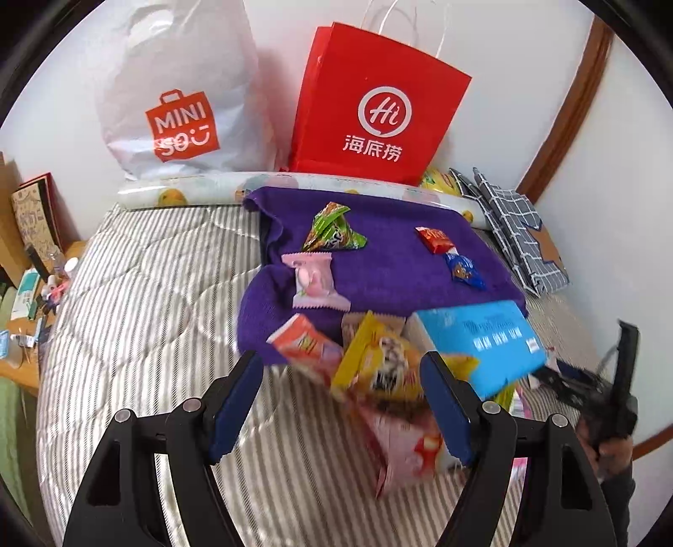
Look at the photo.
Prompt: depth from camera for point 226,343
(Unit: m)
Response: 0.196 metres.

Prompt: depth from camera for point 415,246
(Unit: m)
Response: 0.348 metres.

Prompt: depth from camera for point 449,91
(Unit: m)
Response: 0.287 metres.

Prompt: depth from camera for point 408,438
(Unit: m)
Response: 0.129 metres.

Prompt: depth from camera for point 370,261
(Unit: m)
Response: 0.304 metres.

